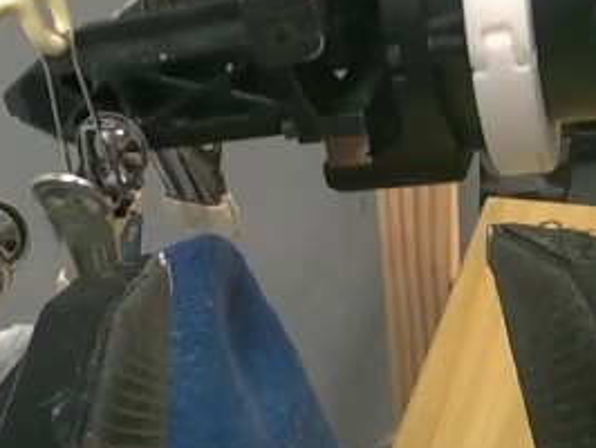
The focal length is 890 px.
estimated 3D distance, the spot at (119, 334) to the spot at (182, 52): 9.9 centimeters
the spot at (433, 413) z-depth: 43.5 centimeters
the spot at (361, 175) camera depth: 17.6 centimeters
